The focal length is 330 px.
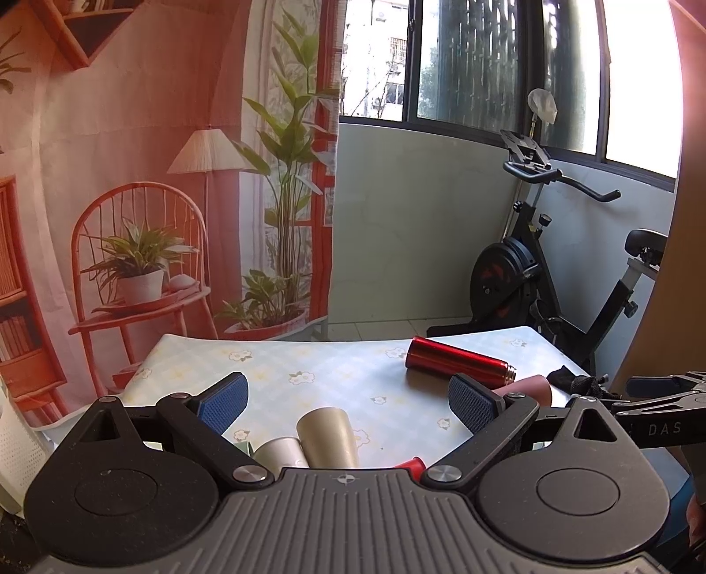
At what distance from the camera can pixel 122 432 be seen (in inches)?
2.62

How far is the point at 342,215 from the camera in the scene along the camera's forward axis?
1.567 m

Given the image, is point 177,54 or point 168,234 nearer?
point 177,54

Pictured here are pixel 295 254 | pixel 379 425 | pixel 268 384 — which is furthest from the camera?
pixel 295 254

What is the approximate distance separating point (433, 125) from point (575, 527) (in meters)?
1.819

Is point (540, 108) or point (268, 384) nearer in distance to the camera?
point (268, 384)

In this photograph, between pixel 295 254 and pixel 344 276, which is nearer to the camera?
pixel 295 254

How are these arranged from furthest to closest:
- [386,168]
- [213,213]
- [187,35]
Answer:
[386,168] → [213,213] → [187,35]

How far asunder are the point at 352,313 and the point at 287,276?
0.629 meters

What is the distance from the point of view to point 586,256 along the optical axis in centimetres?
121.3

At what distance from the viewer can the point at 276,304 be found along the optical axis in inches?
50.30

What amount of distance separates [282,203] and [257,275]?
0.893 ft

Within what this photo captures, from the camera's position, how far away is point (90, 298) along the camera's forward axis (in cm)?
77.6

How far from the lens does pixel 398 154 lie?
1480 mm

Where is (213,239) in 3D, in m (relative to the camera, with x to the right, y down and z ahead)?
(-0.428, -0.188, 0.997)

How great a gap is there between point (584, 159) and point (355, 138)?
114.7cm

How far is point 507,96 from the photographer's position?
1554 mm

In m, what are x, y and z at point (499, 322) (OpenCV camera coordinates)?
(0.710, 0.116, 1.407)

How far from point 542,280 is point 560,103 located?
1.175 m

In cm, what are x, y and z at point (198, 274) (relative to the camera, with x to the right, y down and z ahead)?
(-48.4, -7.4, 100.8)

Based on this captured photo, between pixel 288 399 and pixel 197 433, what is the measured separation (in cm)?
45.2

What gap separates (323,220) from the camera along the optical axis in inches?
50.18

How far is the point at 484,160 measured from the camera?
155.5cm
